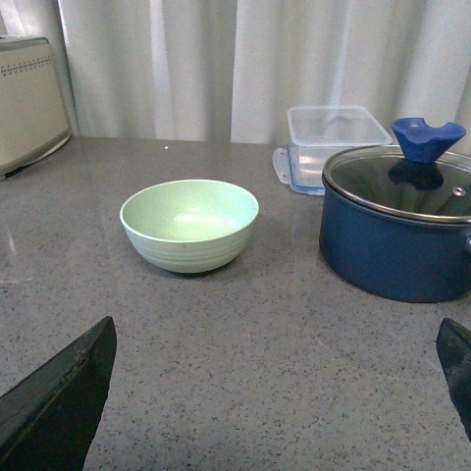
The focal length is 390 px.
- the dark blue lidded pot seen at (x=418, y=231) lateral side vs the fingertips: right
- the dark blue lidded pot seen at (x=418, y=231) ahead of fingertips along the gripper's pointing direction (centimetres): 19
